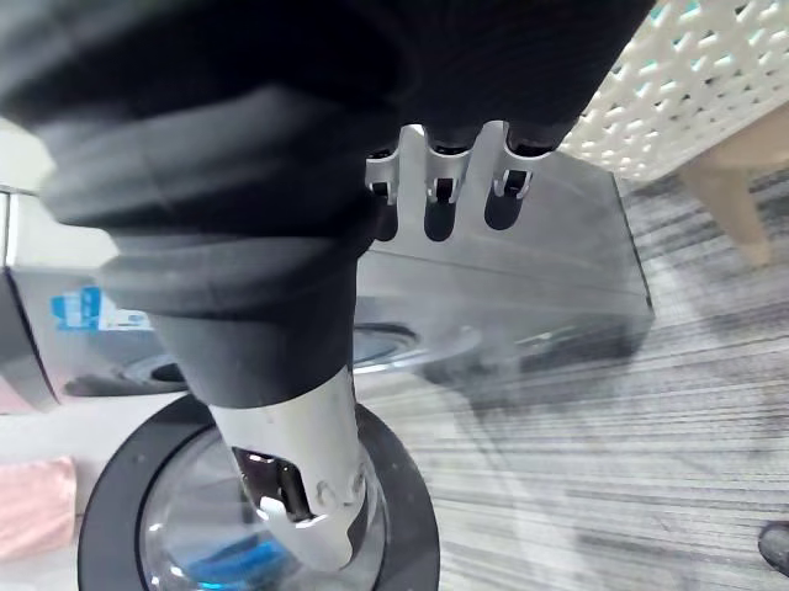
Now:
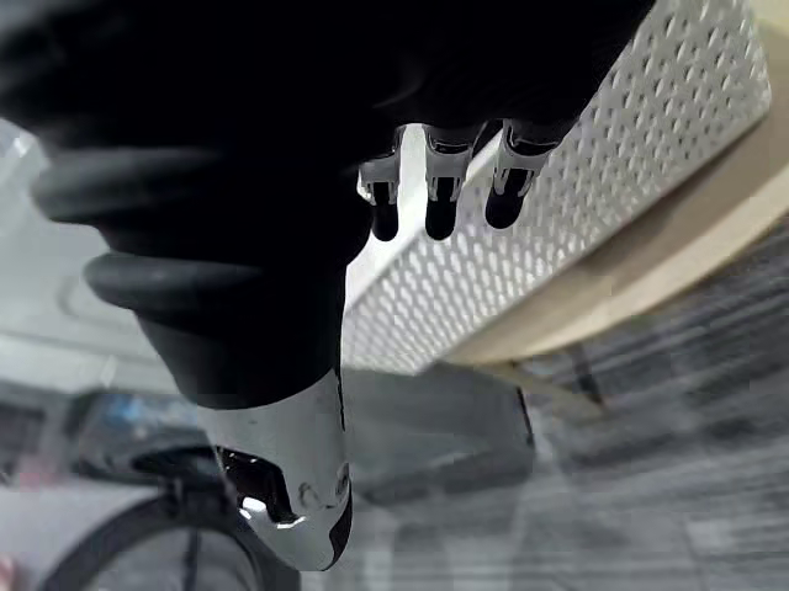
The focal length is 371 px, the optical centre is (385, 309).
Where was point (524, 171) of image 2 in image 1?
on the gripper
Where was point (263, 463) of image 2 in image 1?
on the gripper
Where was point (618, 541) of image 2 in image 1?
[775, 410]
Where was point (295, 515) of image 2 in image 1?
on the gripper
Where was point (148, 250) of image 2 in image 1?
on the gripper
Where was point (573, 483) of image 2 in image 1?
[713, 348]
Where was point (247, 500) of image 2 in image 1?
on the gripper
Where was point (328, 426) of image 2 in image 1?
on the gripper
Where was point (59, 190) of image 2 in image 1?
on the gripper
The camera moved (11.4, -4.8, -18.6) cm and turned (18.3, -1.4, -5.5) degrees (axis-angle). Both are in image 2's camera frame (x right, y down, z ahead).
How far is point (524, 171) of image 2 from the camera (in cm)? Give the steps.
Match in image 1: it moves with the camera, so can't triangulate
Depth: about 12.1 cm
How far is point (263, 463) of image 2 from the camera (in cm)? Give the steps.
Match in image 1: it moves with the camera, so can't triangulate
Depth: about 8.1 cm
